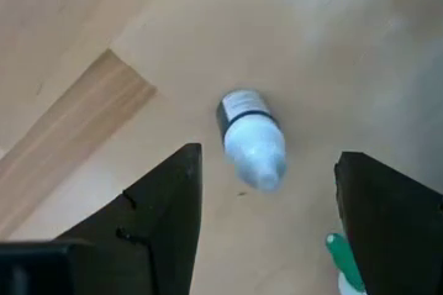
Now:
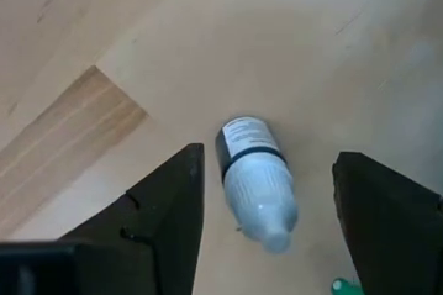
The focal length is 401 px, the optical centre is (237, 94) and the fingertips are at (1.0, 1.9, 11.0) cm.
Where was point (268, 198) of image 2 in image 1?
[260, 149]
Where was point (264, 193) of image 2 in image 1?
[257, 146]
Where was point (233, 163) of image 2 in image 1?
[231, 125]
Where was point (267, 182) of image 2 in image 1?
[260, 138]
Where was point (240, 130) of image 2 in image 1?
[236, 99]
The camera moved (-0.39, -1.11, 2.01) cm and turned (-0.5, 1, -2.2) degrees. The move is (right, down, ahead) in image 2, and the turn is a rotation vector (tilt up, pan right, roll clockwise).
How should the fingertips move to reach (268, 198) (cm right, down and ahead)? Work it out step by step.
Match in image 1: (260, 149)
Lens distortion: small
Without the rotation = (260, 149) rotated by (0.5, -1, 2.2) degrees = (251, 146)
Disparity in y = 146 − 198 = -52 px
Pixels from centre = 146 − 94 = 52 px
Depth = (focal length × move down − pixels from centre × move ahead) / disparity = (401 × (-1.11) − 52 × 2.01) / (-52) = (-445.11 − 104.52) / (-52) = -549.63 / (-52) = 10.6 cm
Right of the camera = (x − centre x) × depth / focal length = (268 − 237) × 10.6 / 401 = 0.8 cm
Down from the camera = (y − centre y) × depth / focal length = (198 − 94) × 10.6 / 401 = 2.7 cm
From the fingertips = (right, down, depth) − fingertips = (0.8, 2.7, 10.6) − (1.0, 1.9, 11.0) = (-0.2, 0.8, -0.4) cm
Between the fingers? yes
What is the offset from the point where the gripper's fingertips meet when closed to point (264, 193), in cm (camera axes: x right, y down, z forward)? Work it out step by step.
Match in image 1: (257, 146)
Lens distortion: small
Without the rotation = (257, 146) rotated by (0.5, -1, 2.2) degrees = (248, 143)
Disparity in y = 143 − 193 = -50 px
Pixels from centre = 143 − 94 = 49 px
Depth = (focal length × move down − pixels from centre × move ahead) / disparity = (401 × (-1.11) − 49 × 2.01) / (-50) = (-445.11 − 98.49) / (-50) = -543.6 / (-50) = 10.9 cm
Right of the camera = (x − centre x) × depth / focal length = (264 − 237) × 10.9 / 401 = 0.7 cm
Down from the camera = (y − centre y) × depth / focal length = (193 − 94) × 10.9 / 401 = 2.7 cm
From the fingertips = (right, down, depth) − fingertips = (0.7, 2.7, 10.9) − (1.0, 1.9, 11.0) = (-0.3, 0.8, -0.1) cm
Between the fingers? yes
